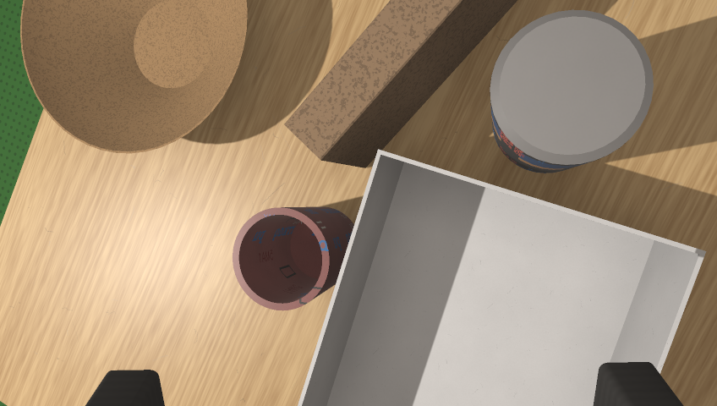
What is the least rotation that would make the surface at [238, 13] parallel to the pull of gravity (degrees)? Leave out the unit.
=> 42
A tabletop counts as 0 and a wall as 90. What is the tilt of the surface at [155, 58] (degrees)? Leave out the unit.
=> 0
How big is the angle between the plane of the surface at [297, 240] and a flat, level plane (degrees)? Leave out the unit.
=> 0
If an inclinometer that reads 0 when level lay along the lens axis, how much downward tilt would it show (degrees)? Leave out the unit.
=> 76
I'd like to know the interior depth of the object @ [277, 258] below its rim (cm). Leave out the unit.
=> 7.8
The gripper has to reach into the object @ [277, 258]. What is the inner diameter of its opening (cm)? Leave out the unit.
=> 5.0
